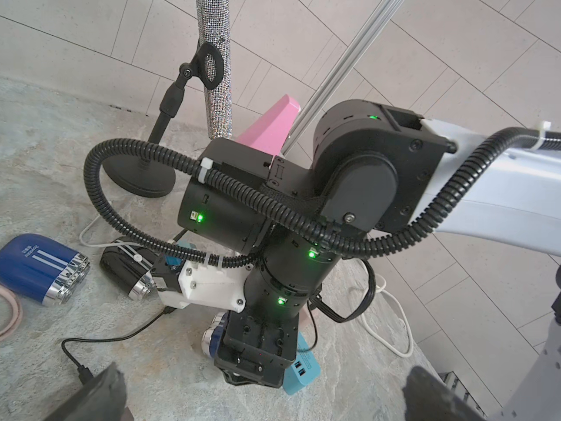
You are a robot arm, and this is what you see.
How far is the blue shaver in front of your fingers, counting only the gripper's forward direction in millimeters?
163
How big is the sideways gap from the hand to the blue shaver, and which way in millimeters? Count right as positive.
-215
